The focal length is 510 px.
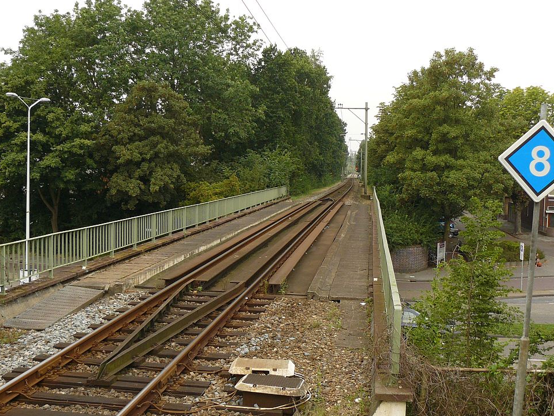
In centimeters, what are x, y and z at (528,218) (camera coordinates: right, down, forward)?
(2935, 127, 6064)

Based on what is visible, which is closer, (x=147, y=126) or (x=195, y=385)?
(x=195, y=385)

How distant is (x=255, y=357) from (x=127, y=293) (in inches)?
189

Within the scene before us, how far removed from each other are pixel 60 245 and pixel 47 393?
621 cm

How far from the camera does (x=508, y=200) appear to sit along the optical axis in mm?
62265

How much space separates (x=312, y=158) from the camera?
64664 millimetres

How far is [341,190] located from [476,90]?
2554 cm

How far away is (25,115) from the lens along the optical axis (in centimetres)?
3134

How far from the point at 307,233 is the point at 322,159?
173ft

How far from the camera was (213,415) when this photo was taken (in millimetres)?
5471

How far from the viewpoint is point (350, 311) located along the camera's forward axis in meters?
9.74

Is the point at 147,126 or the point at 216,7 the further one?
the point at 216,7

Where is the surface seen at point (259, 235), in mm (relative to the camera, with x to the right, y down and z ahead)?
(-686, 1047, 19472)

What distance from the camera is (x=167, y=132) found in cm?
3010

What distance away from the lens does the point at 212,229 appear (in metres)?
20.9

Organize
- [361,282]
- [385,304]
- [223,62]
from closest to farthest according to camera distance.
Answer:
[385,304] → [361,282] → [223,62]

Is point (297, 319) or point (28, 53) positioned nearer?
point (297, 319)

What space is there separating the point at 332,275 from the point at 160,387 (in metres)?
7.35

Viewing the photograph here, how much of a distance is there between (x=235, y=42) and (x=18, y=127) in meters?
21.5

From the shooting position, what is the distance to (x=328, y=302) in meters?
10.5

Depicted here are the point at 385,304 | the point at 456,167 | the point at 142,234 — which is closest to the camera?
the point at 385,304

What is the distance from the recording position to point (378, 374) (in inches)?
236

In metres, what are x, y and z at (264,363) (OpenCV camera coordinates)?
(-0.16, 1.99, 6.52)
